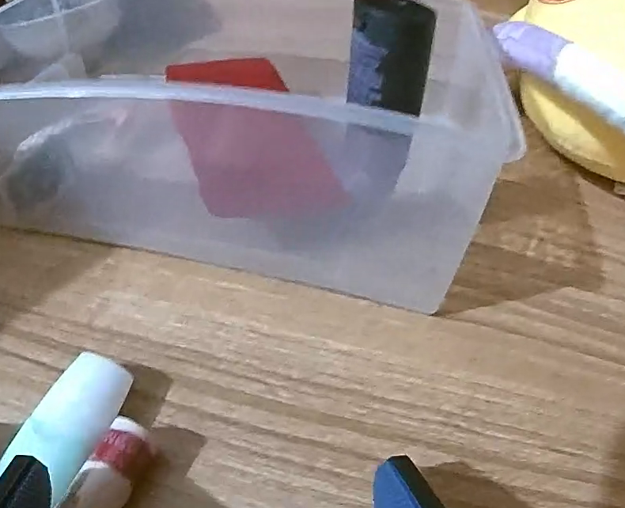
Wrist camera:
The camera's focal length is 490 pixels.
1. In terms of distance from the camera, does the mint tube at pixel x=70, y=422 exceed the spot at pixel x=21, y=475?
Yes
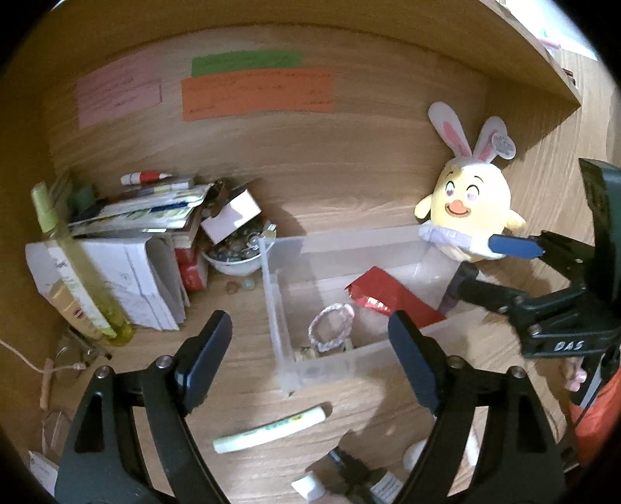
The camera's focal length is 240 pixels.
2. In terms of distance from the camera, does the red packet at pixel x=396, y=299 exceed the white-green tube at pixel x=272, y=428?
Yes
